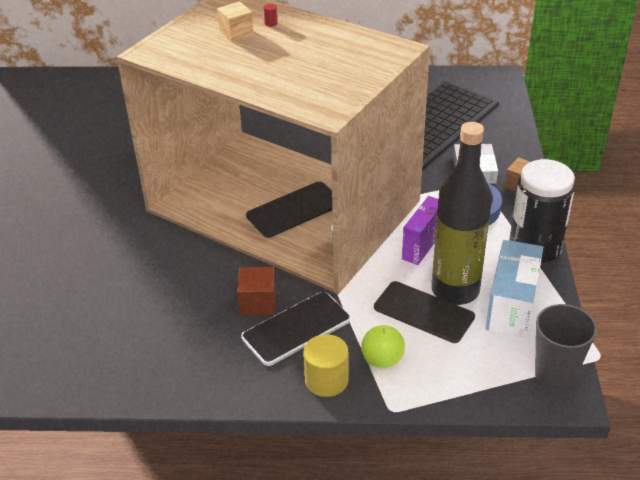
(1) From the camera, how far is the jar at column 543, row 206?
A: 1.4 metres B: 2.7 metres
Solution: A
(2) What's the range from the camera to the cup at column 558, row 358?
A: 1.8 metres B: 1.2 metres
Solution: B
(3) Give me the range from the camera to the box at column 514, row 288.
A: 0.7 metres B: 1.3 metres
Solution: B
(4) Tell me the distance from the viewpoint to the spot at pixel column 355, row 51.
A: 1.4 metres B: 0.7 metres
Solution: A
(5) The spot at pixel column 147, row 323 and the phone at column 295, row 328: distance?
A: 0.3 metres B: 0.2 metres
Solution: B
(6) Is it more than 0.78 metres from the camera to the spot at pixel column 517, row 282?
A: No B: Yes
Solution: B
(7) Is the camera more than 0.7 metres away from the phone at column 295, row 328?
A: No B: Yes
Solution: B
